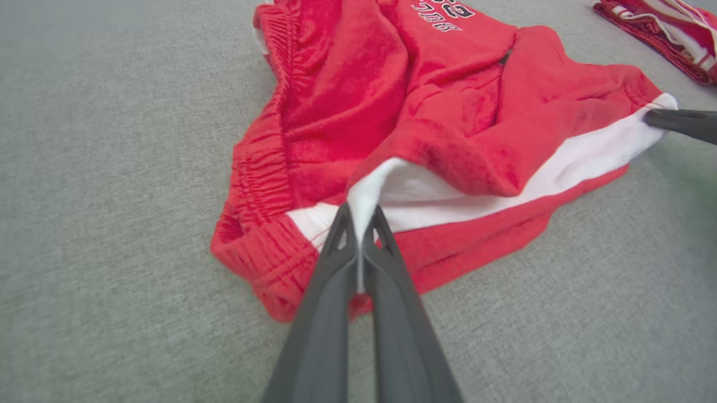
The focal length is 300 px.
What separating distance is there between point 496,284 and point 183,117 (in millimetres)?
188

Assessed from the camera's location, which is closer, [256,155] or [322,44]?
[256,155]

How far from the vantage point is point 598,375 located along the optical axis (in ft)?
0.410

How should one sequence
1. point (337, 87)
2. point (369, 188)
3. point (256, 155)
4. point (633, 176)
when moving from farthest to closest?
point (633, 176), point (337, 87), point (256, 155), point (369, 188)

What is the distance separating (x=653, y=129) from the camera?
0.188 m

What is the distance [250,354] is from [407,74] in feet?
0.526

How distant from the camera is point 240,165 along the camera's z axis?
0.394ft

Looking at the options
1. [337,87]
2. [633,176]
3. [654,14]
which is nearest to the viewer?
[337,87]

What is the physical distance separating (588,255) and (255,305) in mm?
167

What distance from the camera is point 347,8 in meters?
0.151

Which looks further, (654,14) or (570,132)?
(654,14)

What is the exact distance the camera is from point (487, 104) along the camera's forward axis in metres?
0.172

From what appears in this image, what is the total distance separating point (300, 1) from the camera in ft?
0.519

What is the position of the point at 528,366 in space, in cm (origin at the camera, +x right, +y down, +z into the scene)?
(7.3, 7.1, 12.3)

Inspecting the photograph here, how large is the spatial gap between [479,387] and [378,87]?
14.5 centimetres

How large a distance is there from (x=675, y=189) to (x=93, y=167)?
1.142ft

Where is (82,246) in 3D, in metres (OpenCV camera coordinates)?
(-0.118, 0.019, 0.125)

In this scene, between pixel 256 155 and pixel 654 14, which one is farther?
pixel 654 14

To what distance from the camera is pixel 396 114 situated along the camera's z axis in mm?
156

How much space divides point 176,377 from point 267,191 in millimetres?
75

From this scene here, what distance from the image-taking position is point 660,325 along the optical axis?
139 mm

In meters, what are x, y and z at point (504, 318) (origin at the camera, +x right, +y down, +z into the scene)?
(0.066, 0.053, 0.131)

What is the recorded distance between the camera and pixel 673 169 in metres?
0.191
